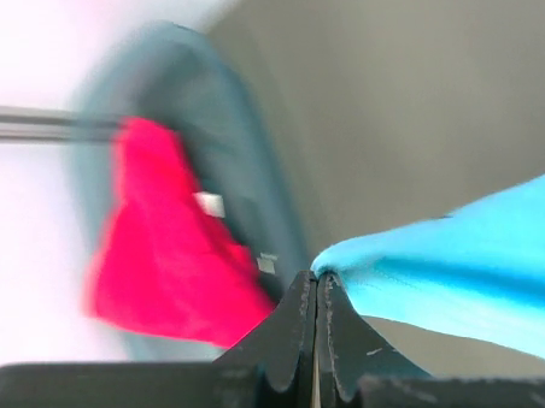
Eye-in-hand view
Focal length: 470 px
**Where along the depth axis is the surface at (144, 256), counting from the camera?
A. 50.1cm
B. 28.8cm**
A.

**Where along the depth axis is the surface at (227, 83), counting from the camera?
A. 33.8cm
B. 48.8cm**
B.

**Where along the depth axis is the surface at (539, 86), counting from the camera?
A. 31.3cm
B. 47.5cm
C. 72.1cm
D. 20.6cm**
A.

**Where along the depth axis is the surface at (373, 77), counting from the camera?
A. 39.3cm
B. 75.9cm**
A.

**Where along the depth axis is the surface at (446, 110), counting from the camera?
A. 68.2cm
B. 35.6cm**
B.

